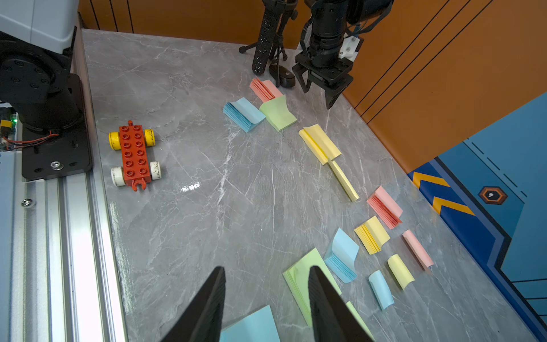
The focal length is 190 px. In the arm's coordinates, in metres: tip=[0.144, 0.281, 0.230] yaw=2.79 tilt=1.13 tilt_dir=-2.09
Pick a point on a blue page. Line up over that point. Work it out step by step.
Blue page: at (251, 326)
Going straight down, the gripper lands at: (215, 302)
Offset right in the picture ≈ 0.050 m
Offset up in the picture ≈ -0.024 m
Picture right, in the arm's axes = (cos(yaw), sin(yaw)) = (cos(2.79), sin(2.79)) = (-0.939, 0.344)
Picture up, in the arm's axes = (-sin(yaw), cos(yaw)) = (-0.344, -0.939)
Move = offset right * picture right + offset up * picture up = 0.050 * (-0.939, 0.344) + (-0.024) * (-0.344, -0.939) = (-0.039, 0.040) m
New position = tip + move = (0.144, 0.281) + (-0.039, 0.040) = (0.105, 0.321) m
Distance to move = sqrt((-0.039)^2 + 0.040^2) = 0.056 m
Lined up to begin with (within 0.02 m)? 0.056 >= 0.02, so no
